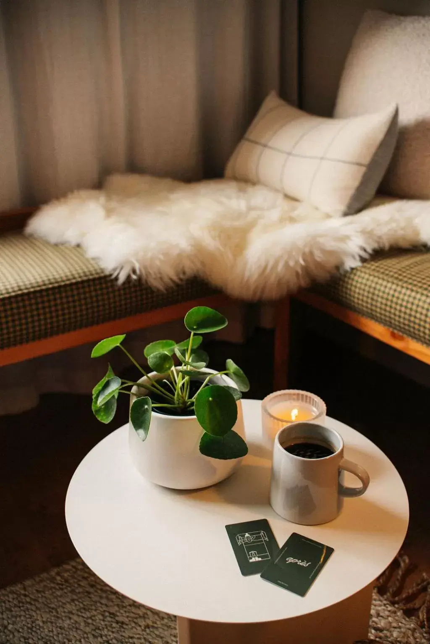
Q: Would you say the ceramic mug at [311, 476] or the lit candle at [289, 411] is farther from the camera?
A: lit candle
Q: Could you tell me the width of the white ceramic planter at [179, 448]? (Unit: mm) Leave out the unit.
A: 133
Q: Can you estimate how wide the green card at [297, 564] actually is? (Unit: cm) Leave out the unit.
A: 5.0
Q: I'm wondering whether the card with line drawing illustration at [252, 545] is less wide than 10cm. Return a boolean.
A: true
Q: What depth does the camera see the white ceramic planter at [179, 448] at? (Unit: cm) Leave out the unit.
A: 104.0
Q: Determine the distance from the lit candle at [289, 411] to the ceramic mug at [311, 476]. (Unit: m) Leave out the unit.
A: 0.173
